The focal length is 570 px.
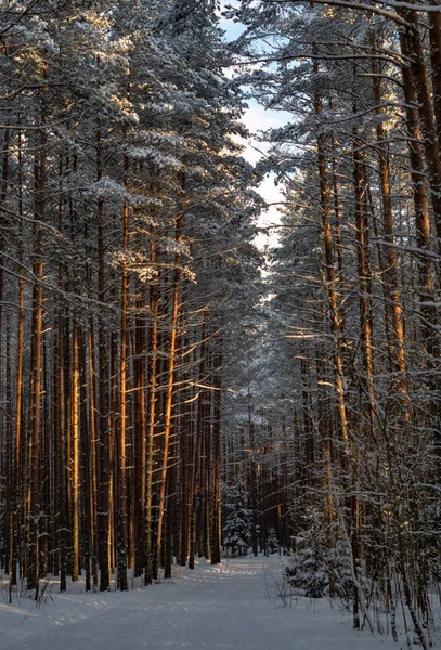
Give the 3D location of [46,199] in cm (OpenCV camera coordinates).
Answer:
(-375, -269, 1219)

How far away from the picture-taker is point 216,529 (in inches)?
950

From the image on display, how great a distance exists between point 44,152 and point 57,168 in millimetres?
4497

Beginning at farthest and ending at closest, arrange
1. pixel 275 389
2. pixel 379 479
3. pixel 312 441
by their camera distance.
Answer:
1. pixel 275 389
2. pixel 312 441
3. pixel 379 479

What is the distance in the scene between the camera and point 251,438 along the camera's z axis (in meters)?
36.4

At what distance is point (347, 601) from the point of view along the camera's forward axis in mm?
8227

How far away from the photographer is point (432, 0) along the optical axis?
19.1ft

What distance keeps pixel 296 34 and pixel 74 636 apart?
11046mm

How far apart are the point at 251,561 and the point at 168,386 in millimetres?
20462

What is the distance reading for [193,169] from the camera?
48.9ft

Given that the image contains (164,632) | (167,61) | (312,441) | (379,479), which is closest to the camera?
(379,479)

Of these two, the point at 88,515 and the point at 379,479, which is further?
the point at 88,515

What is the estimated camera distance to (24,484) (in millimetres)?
14797

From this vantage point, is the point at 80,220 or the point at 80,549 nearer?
the point at 80,220

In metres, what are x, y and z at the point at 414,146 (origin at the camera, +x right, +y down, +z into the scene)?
(2.11, -1.94, 6.16)

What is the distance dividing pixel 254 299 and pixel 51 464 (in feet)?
48.0

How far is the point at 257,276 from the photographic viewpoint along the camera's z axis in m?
19.5

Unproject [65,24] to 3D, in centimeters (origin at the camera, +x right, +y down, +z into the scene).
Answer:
(-308, -597, 1126)

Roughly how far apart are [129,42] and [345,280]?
692 cm

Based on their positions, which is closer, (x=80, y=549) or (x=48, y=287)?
(x=48, y=287)

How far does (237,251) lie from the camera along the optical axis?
59.2 ft

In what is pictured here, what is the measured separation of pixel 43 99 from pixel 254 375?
76.0 ft

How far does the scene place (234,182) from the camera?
1664 cm
